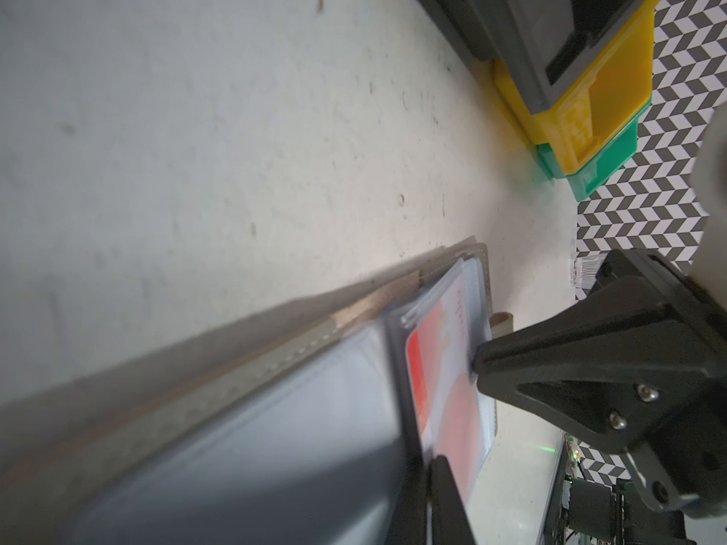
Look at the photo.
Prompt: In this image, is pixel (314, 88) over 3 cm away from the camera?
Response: yep

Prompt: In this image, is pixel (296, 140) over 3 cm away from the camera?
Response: yep

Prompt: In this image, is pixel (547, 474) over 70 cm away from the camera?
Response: nope

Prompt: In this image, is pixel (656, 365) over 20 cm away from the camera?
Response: nope

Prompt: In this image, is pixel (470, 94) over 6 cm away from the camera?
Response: yep

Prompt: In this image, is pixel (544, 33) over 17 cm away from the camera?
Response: nope

